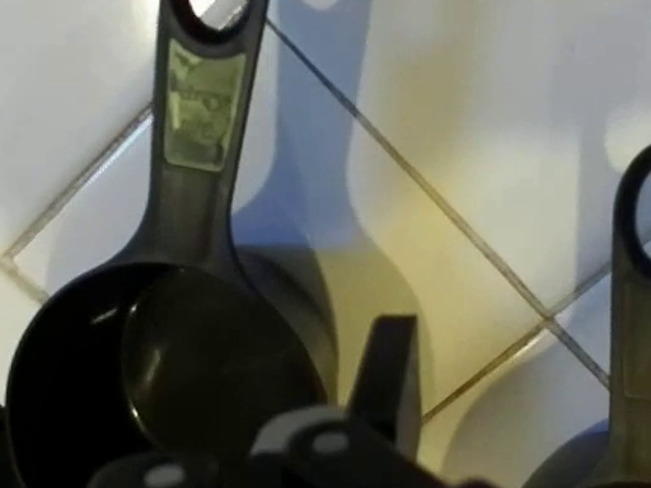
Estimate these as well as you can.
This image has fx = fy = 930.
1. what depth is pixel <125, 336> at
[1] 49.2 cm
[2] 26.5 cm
[2]
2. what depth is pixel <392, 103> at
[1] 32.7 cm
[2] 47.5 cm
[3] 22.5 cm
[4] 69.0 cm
[3]
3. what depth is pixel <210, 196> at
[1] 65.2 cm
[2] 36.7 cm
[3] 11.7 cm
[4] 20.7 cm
[4]
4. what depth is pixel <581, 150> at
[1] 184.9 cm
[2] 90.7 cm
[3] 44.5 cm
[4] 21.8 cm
[4]
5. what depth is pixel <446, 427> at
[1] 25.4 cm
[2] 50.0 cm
[1]
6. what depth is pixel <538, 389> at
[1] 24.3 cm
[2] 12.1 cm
[1]
